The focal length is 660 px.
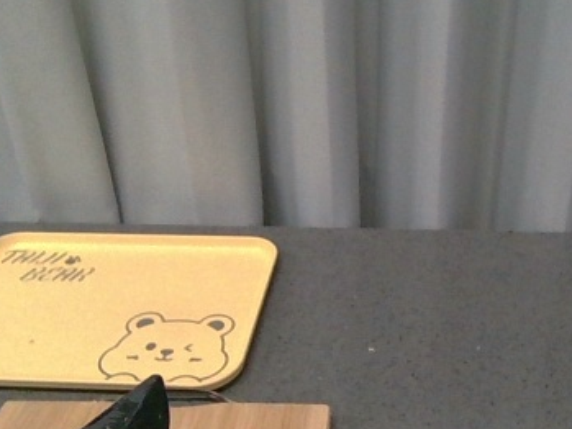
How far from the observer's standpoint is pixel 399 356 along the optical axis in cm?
53.1

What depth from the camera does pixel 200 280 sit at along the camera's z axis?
65.0 cm

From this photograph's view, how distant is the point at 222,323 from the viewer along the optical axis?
586 mm

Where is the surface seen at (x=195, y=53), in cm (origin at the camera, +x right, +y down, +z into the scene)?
(-8.5, -15.6, 65.8)

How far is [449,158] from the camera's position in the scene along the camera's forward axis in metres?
0.689

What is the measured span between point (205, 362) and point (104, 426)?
463 mm

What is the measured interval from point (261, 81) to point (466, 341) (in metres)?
0.345

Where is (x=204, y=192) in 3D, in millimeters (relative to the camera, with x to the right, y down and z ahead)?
(-88, -24, 739)

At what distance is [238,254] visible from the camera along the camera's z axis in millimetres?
692

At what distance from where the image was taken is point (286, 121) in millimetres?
708

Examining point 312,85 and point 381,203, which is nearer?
point 312,85

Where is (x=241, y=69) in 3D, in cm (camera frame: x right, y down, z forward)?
(-4.3, -14.7, 68.4)

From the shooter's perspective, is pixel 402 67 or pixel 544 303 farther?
pixel 402 67

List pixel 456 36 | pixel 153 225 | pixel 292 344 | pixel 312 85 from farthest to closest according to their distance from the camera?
1. pixel 153 225
2. pixel 312 85
3. pixel 456 36
4. pixel 292 344

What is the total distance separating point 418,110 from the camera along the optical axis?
68.0 cm

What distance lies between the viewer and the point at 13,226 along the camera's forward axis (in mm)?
783

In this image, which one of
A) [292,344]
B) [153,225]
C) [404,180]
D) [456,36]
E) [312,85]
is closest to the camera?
[292,344]

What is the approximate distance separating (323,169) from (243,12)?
7.01 inches

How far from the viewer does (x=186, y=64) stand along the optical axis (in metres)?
0.661

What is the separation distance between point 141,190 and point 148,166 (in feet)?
0.114

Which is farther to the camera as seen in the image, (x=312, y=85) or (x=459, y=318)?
(x=312, y=85)

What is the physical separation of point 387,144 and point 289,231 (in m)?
0.146

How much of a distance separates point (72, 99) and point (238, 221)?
0.213 meters
